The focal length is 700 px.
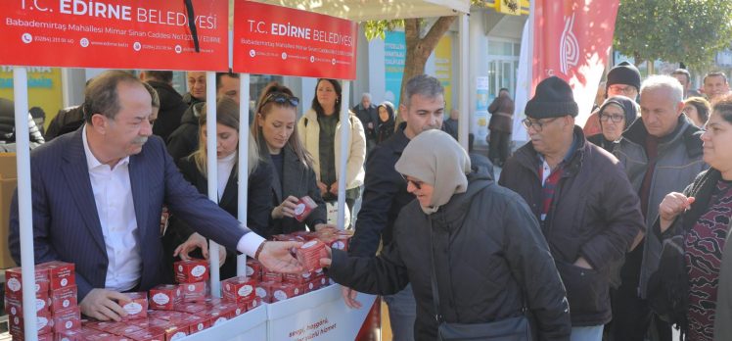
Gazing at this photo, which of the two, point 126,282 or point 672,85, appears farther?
point 672,85

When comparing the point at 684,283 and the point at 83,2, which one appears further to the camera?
the point at 684,283

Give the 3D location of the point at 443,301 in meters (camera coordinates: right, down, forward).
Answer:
(0.29, 0.49, 2.62)

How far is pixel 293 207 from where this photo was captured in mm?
3594

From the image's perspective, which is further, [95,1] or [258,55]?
[258,55]

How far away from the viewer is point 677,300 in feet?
10.1

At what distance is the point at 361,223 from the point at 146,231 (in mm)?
962

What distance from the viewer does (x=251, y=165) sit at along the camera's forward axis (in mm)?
3344

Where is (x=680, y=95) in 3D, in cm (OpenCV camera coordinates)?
(177, -42, 394)

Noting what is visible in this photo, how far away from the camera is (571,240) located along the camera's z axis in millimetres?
3076

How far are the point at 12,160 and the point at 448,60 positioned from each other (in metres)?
18.2

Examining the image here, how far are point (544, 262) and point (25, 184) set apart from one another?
1771 mm

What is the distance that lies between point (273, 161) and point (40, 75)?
22.5 feet

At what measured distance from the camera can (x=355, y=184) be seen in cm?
634

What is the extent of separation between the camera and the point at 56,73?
946 cm

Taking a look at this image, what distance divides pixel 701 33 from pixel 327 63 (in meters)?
16.4

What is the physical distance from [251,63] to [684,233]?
2046 millimetres

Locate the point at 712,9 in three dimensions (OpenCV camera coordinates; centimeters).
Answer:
(848, -393, 1705)

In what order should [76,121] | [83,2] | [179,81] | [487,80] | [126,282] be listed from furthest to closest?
[487,80], [179,81], [76,121], [126,282], [83,2]

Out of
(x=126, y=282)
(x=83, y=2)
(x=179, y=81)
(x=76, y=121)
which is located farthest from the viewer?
(x=179, y=81)

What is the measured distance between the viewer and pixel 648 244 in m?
3.96

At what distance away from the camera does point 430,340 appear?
2.77 meters

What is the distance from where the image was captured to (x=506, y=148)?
16203 millimetres
